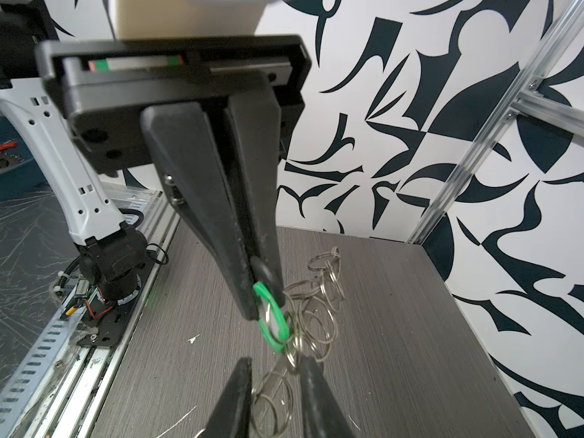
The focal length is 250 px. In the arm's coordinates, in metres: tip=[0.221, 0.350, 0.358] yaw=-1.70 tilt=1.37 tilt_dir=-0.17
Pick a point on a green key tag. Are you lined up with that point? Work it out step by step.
Green key tag: at (278, 328)
Going straight down, the gripper lands at: (275, 369)
Gap right in the image ≈ -0.002 m
Gap up in the image ≈ 0.008 m
Image right, in the arm's axes = (cos(yaw), sin(yaw)) = (cos(-1.70), sin(-1.70)) = (-0.129, -0.992)
Image up, in the arm's axes = (-sin(yaw), cos(yaw)) = (0.992, -0.129)
Move = gap right × image right + gap up × image up = -0.002 × (-0.129, -0.992) + 0.008 × (0.992, -0.129) = (0.008, 0.001) m
Goal = tip + move = (0.221, 0.350) + (0.008, 0.001) = (0.229, 0.351) m
Distance to move = √(0.008² + 0.001²) = 0.008 m
Lined up (within 0.02 m)? 0.008 < 0.02, so yes
